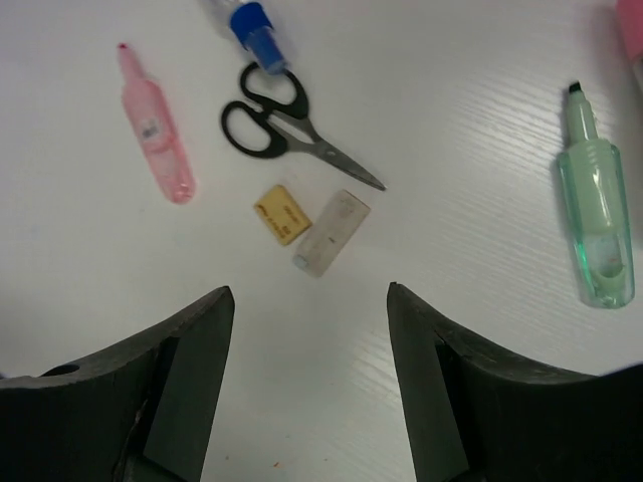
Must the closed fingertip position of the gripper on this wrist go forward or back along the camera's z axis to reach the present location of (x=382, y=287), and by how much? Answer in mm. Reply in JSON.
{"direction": "forward", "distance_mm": 96}

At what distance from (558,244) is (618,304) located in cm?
4.4

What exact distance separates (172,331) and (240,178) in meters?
0.180

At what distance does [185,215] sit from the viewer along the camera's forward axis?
27.8cm

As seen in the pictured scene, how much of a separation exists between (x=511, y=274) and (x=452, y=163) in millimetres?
72

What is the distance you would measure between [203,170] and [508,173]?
194 millimetres

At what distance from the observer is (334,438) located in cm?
26.0

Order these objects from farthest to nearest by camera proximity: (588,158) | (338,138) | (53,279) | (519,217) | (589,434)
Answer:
1. (53,279)
2. (338,138)
3. (519,217)
4. (588,158)
5. (589,434)

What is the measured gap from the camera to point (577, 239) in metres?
0.210

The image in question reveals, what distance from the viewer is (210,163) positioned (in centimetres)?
27.1

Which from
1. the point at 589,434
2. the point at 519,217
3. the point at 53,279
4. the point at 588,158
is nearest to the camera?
the point at 589,434

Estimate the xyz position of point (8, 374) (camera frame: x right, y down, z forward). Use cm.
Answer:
(-26.6, 11.0, 33.2)

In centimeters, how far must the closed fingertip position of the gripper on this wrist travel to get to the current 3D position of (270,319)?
12.5

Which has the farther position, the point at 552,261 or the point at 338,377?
the point at 338,377

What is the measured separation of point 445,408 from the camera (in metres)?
0.078

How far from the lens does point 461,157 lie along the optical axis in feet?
0.751

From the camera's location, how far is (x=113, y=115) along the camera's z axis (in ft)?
0.945

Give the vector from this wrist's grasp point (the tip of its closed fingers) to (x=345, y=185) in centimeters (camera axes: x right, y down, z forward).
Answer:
(1.9, -5.6, 9.9)

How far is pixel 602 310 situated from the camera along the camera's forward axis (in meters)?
0.215

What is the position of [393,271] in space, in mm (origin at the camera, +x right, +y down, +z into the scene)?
(43, 17, 243)

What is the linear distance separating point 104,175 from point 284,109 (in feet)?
0.486

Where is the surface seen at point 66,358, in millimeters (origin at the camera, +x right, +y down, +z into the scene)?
(-206, 92, 315)

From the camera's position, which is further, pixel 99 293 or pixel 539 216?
pixel 99 293

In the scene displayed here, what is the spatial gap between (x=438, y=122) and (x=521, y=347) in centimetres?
13.9

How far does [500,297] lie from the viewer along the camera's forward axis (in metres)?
0.228

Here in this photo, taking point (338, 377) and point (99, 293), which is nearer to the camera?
point (338, 377)

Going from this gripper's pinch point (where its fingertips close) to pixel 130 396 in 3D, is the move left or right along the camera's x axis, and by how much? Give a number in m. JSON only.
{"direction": "left", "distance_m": 0.030}
